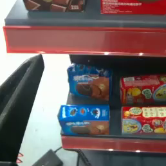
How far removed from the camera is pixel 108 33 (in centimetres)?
26.9

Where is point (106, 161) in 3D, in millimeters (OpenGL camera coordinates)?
(92, -301, -809)

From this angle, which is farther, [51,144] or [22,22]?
[51,144]

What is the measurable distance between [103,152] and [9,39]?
65.6 cm

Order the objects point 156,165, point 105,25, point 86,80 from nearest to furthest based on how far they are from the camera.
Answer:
point 105,25 → point 86,80 → point 156,165

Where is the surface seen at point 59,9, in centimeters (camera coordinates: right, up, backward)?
(-3.1, 10.0, -28.7)

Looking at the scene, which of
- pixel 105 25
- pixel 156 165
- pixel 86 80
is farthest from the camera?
pixel 156 165

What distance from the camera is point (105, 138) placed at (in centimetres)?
55.6

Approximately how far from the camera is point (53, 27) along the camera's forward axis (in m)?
0.277

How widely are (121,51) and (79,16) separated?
72 mm

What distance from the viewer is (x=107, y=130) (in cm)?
54.7

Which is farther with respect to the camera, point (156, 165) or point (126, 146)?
point (156, 165)

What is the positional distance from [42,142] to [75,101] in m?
0.491

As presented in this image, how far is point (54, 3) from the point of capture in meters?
0.279

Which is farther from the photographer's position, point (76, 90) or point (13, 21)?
point (76, 90)

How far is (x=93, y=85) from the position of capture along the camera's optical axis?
54.6 centimetres

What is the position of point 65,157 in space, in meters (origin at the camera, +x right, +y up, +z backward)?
(-0.067, -0.312, -0.902)

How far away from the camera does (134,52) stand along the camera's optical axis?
0.917ft

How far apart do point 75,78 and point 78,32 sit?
280 mm

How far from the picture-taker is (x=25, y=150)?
0.991m

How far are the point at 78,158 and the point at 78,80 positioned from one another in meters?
0.421

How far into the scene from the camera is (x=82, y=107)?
545mm

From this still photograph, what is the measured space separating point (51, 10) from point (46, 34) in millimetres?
36
